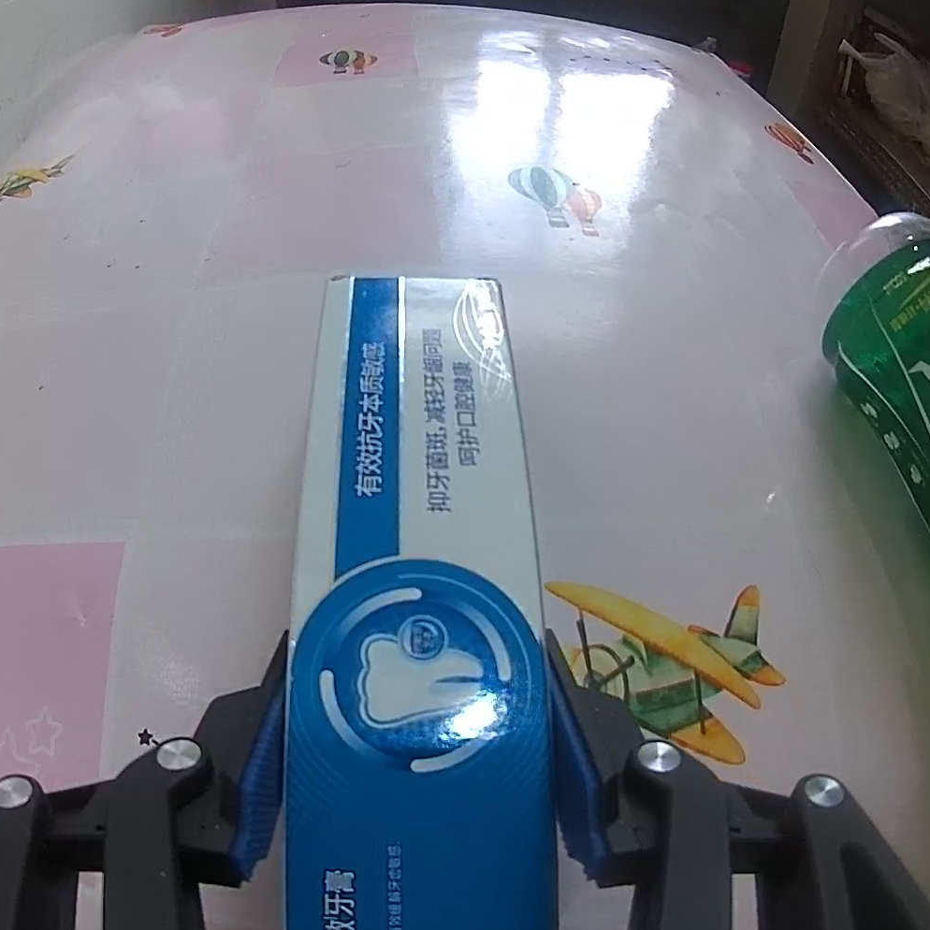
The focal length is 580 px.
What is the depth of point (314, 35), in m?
0.336
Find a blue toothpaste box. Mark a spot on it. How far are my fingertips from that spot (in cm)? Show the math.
Where the fingertips would meet: at (407, 659), depth ≈ 13.1 cm
Blue toothpaste box: at (416, 743), depth ≈ 9.8 cm
Ahead = object depth − fingertip depth = 9.8 − 13.1 = -3.3 cm
Right of the fingertips ≈ 0.2 cm
Down from the fingertips ≈ 0.7 cm
Total distance = √(ahead² + right² + down²) = √((-3.3)² + 0.2² + 0.7²) = 3.4 cm
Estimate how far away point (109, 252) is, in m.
0.214
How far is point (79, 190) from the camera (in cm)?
24.6
